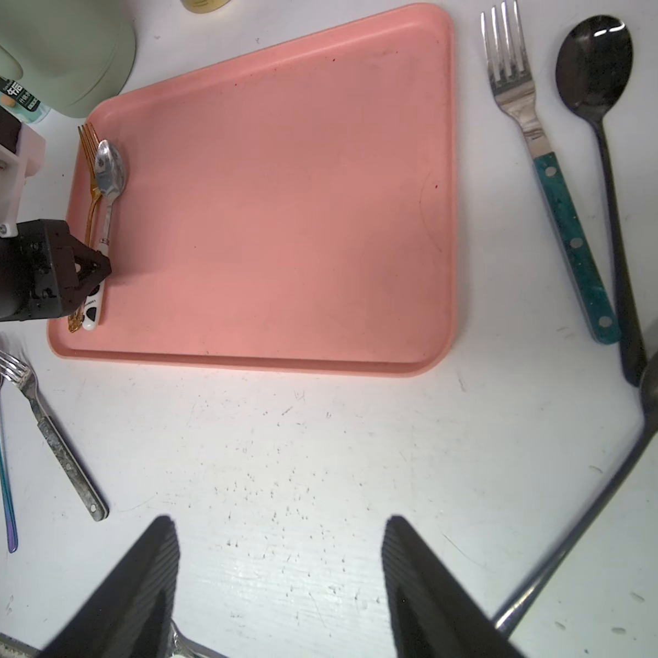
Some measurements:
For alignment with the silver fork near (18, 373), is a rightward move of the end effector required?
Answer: No
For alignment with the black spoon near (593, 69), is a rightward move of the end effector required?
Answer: Yes
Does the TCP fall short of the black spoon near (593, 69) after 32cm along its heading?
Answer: No
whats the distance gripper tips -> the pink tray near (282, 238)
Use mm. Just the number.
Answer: 241
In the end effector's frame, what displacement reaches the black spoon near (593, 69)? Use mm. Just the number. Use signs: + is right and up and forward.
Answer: (193, 118, 209)
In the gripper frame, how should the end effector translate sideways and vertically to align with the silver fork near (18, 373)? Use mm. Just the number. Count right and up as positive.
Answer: (-282, -133)
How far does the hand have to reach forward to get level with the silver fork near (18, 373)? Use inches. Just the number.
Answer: 10.6
